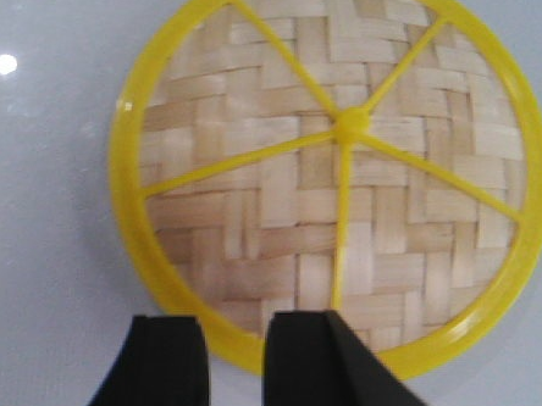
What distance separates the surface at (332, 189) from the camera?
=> 10.8 inches
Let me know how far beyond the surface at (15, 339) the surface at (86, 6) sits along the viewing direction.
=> 2.0 inches
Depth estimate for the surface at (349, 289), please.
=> 10.6 inches
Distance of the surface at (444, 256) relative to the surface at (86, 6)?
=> 8.9 inches
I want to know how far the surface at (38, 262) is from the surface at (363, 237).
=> 6.0 inches
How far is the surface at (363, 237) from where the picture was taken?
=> 10.7 inches
